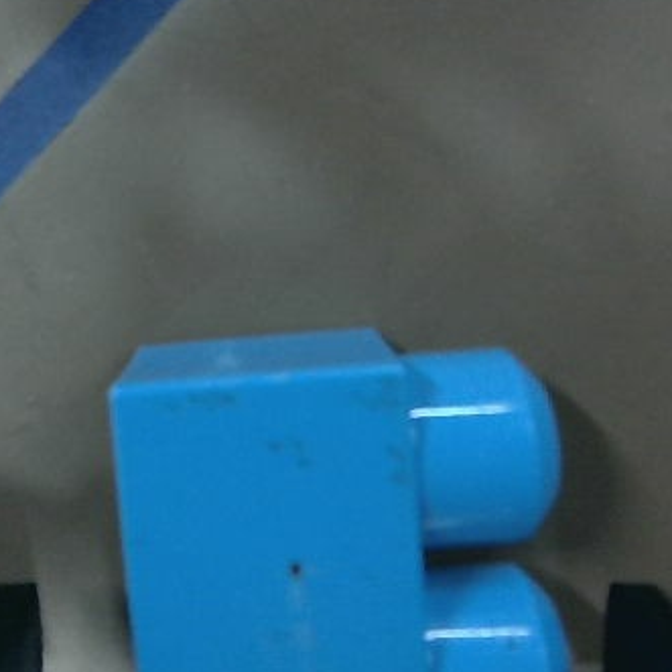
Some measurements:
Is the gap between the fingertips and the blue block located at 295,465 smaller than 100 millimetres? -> Yep
